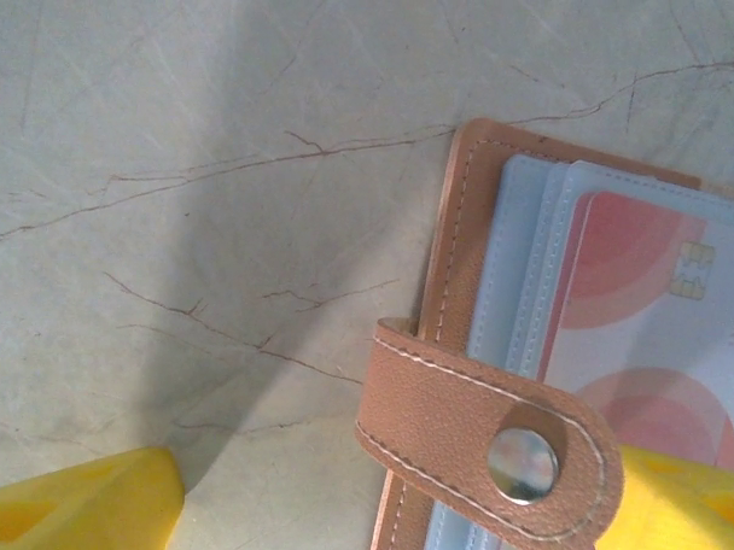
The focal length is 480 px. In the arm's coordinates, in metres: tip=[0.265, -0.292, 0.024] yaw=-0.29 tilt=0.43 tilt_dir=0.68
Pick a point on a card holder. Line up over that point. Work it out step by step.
Card holder: at (427, 392)
Going straight down, the gripper lands at: (365, 453)
Error right in the picture: about 0.004 m
Error up in the picture: about 0.021 m
Picture right, in the arm's axes = (cos(yaw), sin(yaw)) = (cos(-0.29), sin(-0.29)) = (0.958, -0.286)
Picture up, in the arm's axes = (-sin(yaw), cos(yaw)) = (0.286, 0.958)
Move = error right * picture right + error up * picture up = 0.004 * (0.958, -0.286) + 0.021 * (0.286, 0.958) = (0.010, 0.019) m
New position = tip + move = (0.265, -0.292) + (0.010, 0.019) = (0.275, -0.273) m
Distance to move = sqrt(0.010^2 + 0.019^2) = 0.021 m
Lined up already (within 0.02 m)? 0.021 >= 0.02, so no
